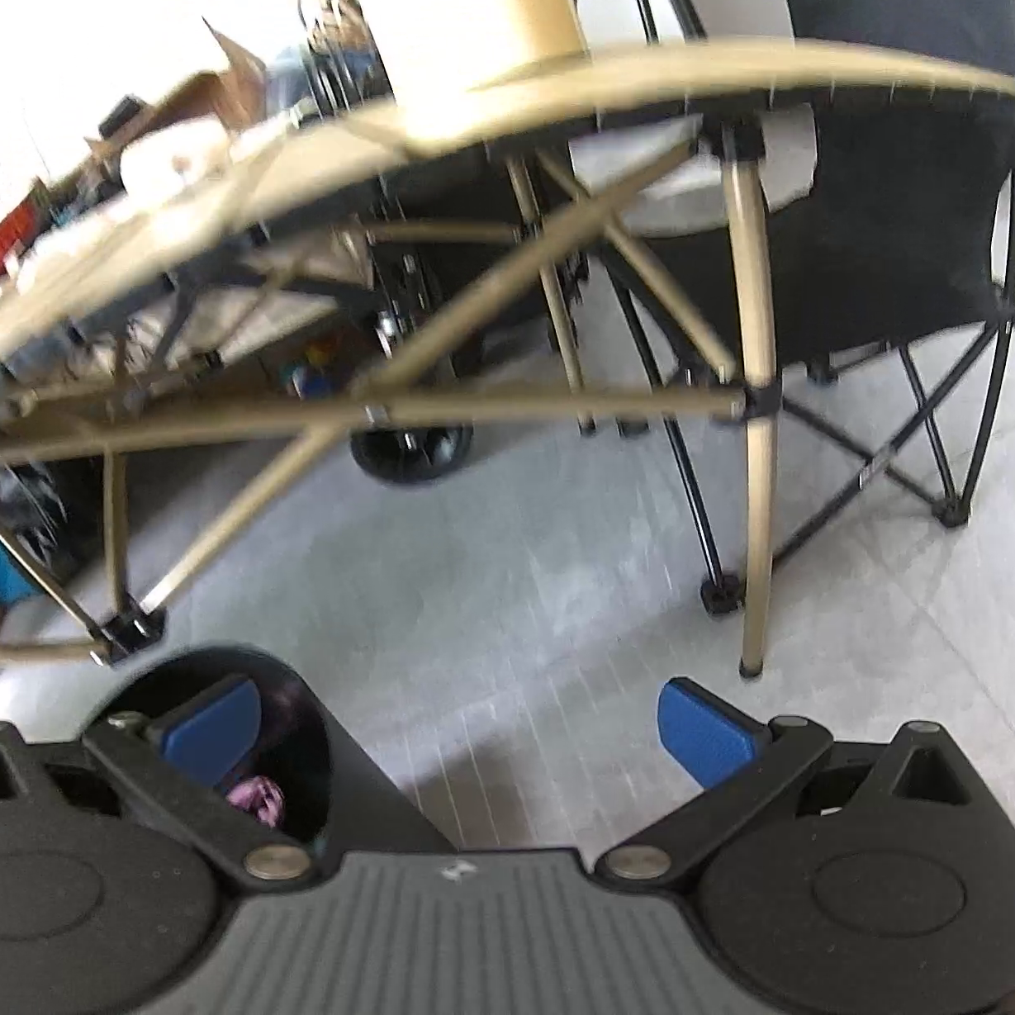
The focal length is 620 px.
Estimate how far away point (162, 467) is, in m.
1.169
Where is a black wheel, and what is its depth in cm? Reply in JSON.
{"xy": [401, 457], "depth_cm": 82.2}
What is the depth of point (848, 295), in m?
0.422
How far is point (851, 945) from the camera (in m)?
0.038
